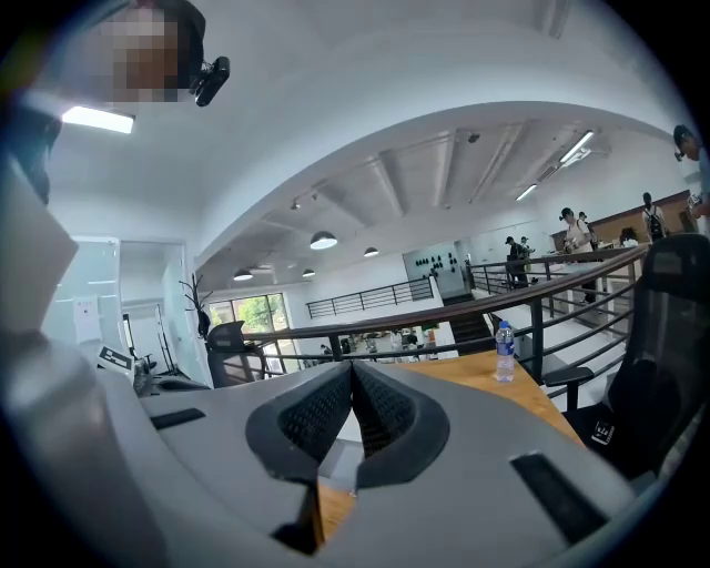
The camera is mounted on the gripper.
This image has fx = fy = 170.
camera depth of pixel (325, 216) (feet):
16
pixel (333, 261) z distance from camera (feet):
23
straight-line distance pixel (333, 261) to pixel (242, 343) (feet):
20
